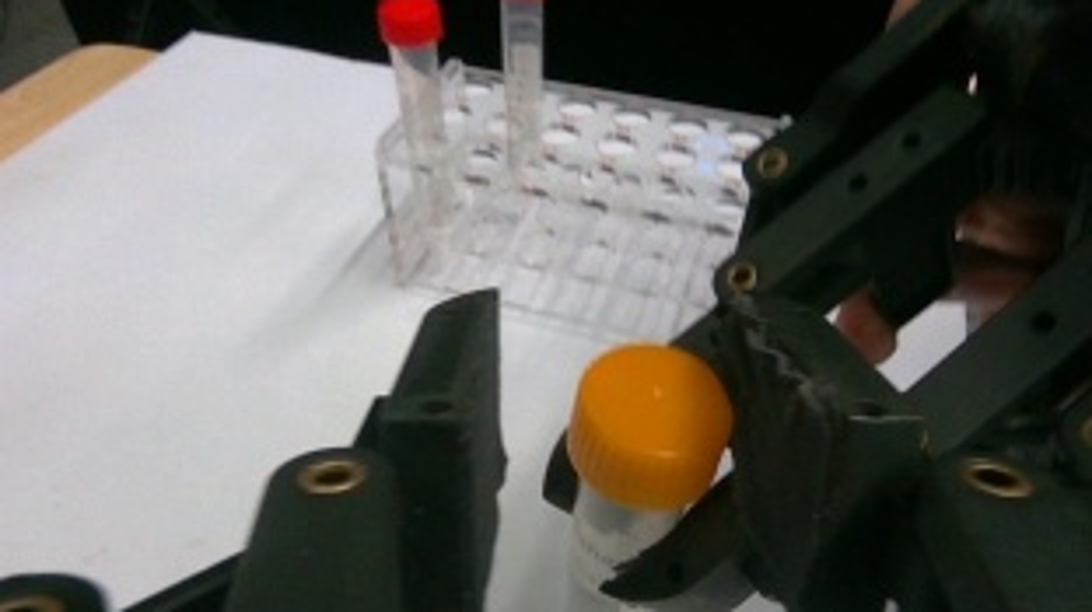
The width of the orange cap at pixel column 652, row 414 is 0.020 m.
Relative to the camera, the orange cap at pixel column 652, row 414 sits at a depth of 0.098 m.
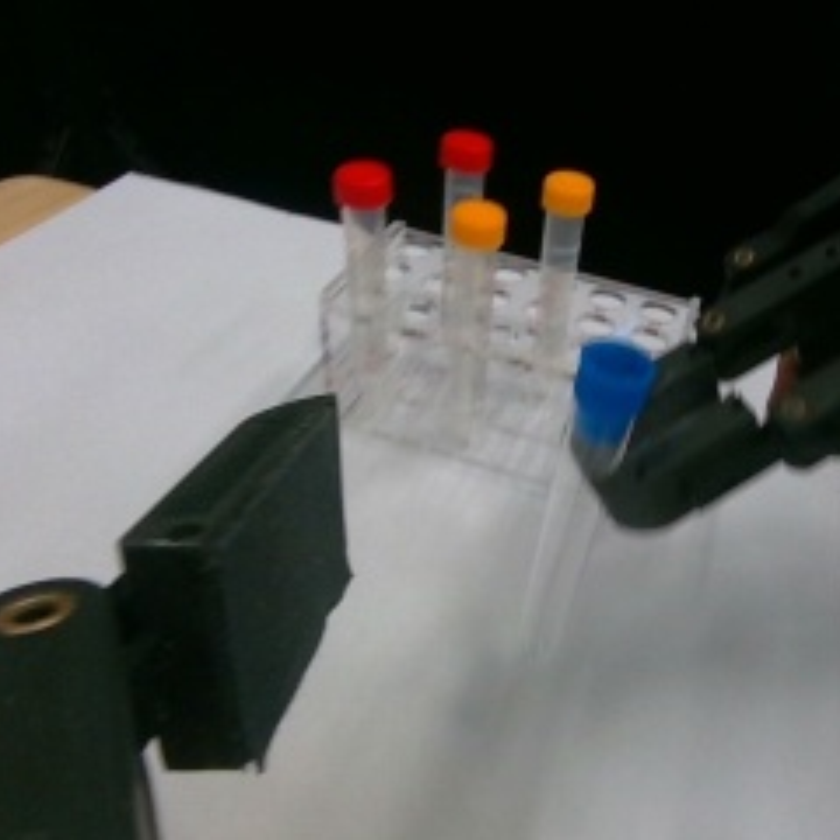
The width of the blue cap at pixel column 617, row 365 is 0.016 m.
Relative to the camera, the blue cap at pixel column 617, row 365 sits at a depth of 0.167 m.
